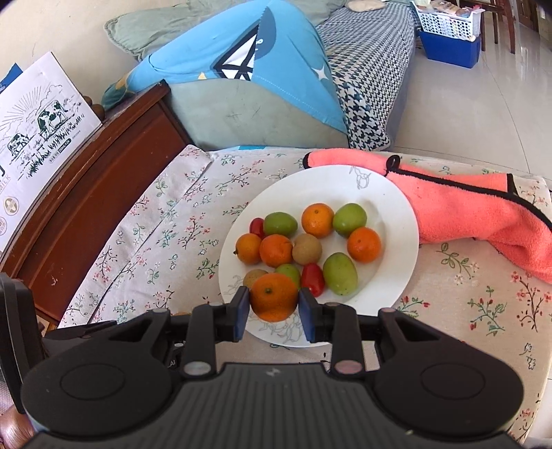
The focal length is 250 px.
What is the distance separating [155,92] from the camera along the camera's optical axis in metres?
0.400

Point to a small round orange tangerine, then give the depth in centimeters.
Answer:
(273, 299), 13.1 centimeters

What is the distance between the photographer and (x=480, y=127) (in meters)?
0.683

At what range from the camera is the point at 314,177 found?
0.996 ft

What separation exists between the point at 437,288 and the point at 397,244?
0.056m

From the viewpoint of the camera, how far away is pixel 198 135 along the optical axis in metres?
0.501

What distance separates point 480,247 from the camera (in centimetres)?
18.8

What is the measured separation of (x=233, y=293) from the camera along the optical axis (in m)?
0.254

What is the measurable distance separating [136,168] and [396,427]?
0.500 meters

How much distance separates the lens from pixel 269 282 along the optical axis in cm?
13.6

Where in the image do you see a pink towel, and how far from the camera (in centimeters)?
(483, 215), 16.4 centimeters

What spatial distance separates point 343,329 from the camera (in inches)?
3.03

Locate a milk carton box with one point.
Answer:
[38, 113]

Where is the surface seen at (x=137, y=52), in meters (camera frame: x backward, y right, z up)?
(-0.526, -0.386, 0.516)

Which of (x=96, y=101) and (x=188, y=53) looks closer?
(x=188, y=53)

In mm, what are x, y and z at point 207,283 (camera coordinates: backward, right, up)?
(-288, -75, -59)

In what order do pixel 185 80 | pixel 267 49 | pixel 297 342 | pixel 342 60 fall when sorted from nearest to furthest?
pixel 297 342 → pixel 267 49 → pixel 185 80 → pixel 342 60

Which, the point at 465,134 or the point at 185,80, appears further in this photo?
the point at 465,134

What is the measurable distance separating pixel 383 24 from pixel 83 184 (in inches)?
44.32

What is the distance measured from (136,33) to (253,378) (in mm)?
865
